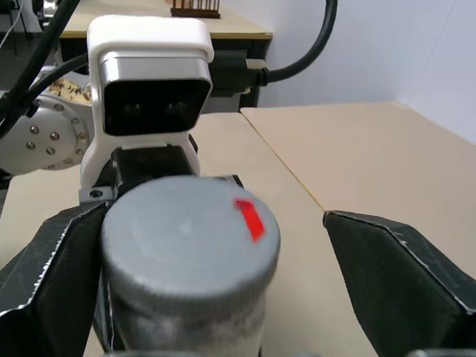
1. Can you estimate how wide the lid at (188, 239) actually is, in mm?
Maybe 44 mm.
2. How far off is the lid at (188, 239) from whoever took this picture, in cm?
8.5 cm, roughly.
